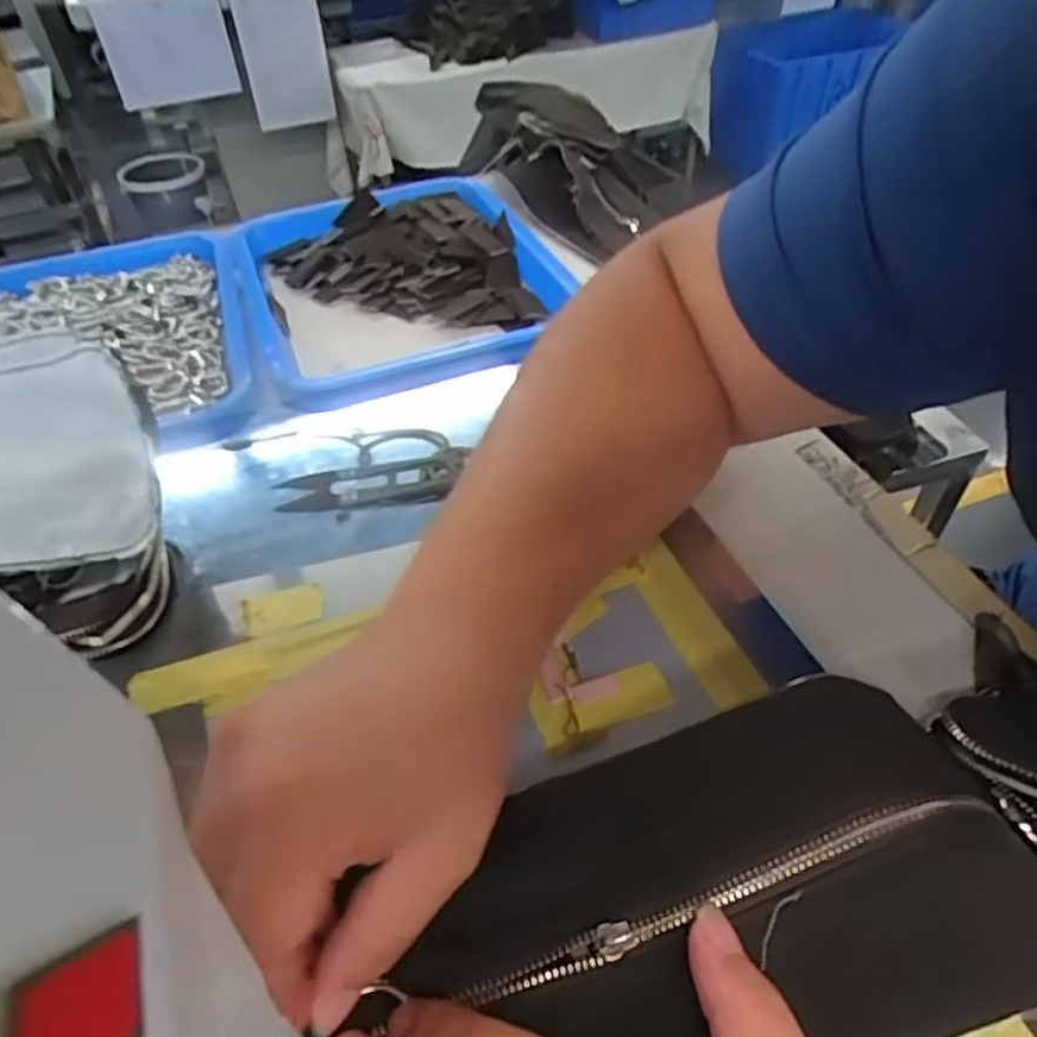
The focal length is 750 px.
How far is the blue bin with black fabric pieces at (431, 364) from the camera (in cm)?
58.3
